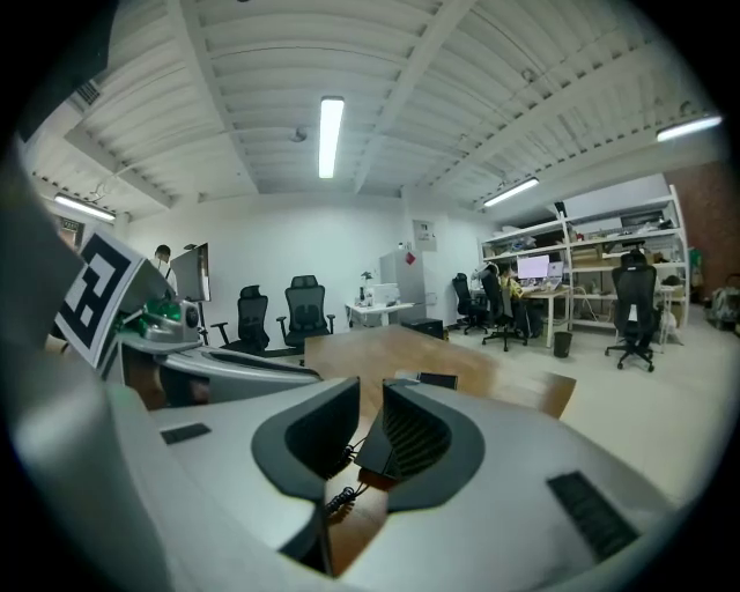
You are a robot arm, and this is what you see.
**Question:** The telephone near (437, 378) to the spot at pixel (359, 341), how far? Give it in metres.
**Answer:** 0.57

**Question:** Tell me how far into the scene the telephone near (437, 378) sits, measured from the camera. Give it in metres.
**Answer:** 0.27

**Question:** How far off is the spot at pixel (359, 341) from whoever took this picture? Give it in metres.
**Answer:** 0.80

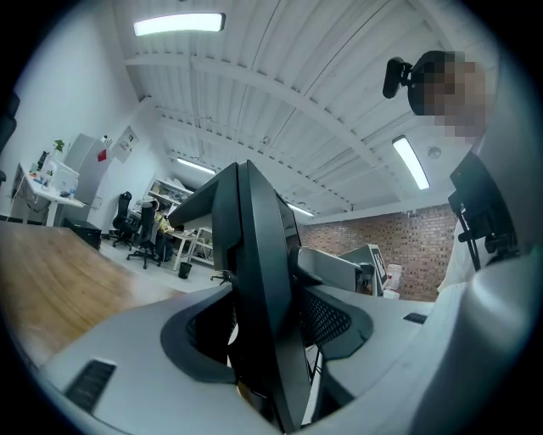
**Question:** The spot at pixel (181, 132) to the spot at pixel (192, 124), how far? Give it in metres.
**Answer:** 0.52

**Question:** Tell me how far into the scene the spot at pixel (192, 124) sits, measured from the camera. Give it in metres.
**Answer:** 2.01

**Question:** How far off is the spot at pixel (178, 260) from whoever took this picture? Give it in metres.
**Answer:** 2.00

